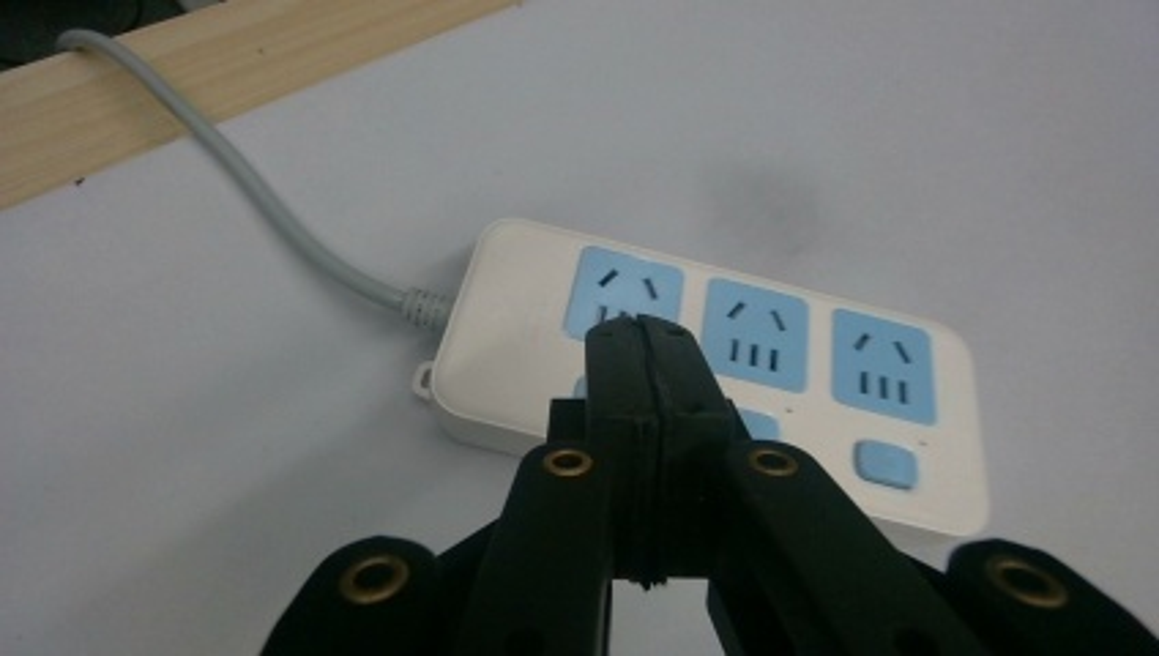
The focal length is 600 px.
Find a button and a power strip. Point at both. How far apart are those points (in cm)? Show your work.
Button: at (884, 460), depth ≈ 17.2 cm
Power strip: at (843, 375), depth ≈ 18.4 cm
Offset across the image ≈ 2.5 cm
Depth offset = 18.4 - 17.2 = 1.2 cm
Total distance = √(offset across the image² + depth offset²) = √(2.5² + 1.2²) = 2.8 cm
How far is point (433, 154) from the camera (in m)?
0.240
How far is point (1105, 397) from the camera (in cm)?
22.9
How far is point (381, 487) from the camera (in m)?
0.181
